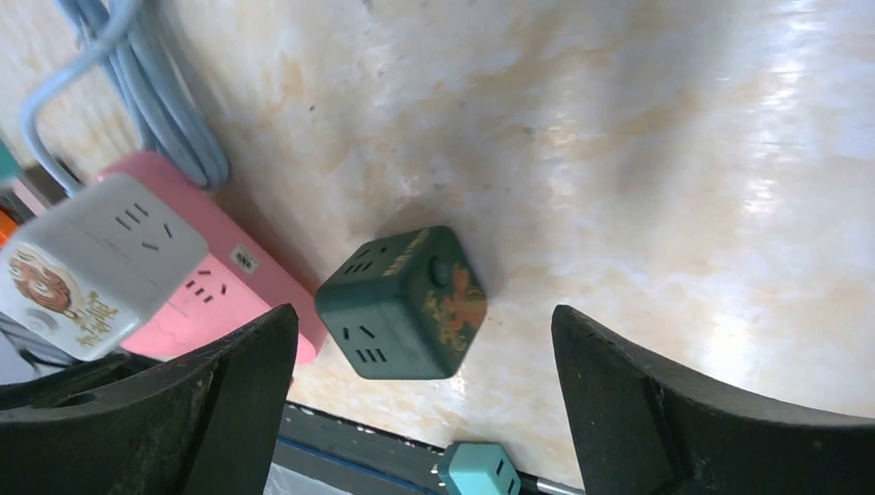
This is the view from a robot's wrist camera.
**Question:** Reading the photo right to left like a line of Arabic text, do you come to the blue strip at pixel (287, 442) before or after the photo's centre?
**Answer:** after

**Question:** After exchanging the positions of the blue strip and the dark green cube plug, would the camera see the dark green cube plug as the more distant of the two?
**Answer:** yes

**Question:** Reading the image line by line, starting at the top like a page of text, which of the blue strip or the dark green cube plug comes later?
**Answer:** the blue strip

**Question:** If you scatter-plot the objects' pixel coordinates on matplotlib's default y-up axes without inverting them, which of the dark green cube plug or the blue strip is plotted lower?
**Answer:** the dark green cube plug

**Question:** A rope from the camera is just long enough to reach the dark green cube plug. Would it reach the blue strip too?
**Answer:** no

